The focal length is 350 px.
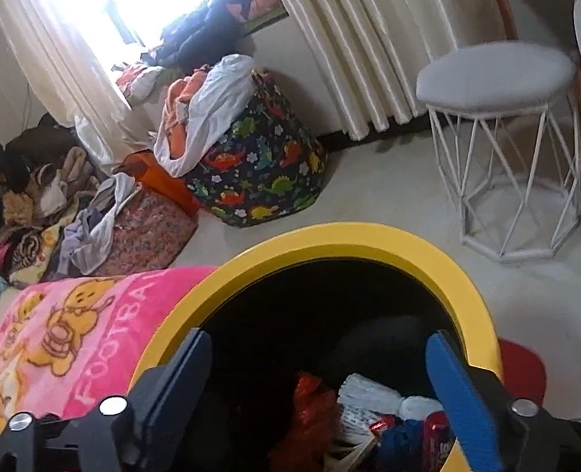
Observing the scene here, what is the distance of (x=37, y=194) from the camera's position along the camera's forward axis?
1461 millimetres

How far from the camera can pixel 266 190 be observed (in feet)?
4.062

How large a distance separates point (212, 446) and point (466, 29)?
119.3cm

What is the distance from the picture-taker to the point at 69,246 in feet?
4.351

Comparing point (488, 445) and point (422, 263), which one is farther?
point (422, 263)

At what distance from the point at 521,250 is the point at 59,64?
2071mm

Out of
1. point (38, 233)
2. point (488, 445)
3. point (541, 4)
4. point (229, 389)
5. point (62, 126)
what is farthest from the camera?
point (62, 126)

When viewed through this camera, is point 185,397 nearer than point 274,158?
Yes

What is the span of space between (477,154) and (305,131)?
2.114ft

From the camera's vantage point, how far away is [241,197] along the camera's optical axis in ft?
4.132

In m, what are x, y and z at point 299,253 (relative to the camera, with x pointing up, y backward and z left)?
(-0.014, -0.291, -0.008)

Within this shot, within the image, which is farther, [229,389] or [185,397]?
[229,389]

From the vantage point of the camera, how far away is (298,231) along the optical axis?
0.978ft

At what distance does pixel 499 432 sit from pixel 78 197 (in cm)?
201.2

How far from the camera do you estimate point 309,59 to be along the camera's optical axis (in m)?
1.233

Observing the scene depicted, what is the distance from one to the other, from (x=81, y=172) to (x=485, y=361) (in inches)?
79.69

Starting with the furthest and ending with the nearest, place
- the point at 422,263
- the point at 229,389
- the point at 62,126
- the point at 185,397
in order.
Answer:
the point at 62,126
the point at 229,389
the point at 422,263
the point at 185,397

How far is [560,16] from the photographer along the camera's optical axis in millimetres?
725

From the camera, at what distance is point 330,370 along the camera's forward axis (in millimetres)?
362

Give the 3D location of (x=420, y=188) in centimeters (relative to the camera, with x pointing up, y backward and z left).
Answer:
(15.6, -108.3, -41.9)

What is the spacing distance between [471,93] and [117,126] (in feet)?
5.408

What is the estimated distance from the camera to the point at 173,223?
61.58 inches

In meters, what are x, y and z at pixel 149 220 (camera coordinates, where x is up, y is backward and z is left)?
(0.069, -1.465, 0.620)
